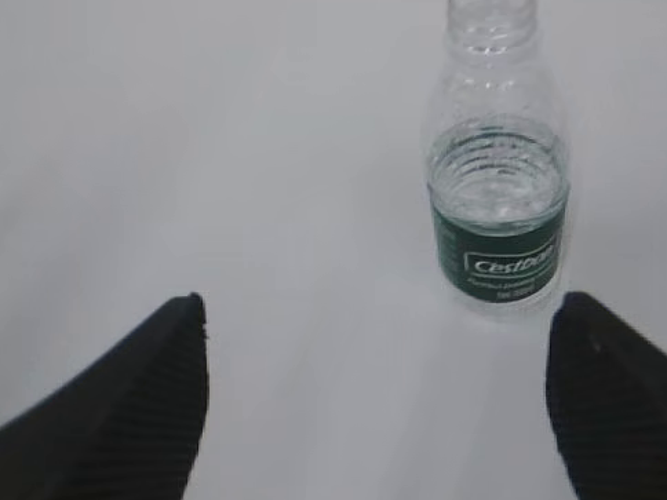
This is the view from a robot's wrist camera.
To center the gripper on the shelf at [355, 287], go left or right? No shelf in view.
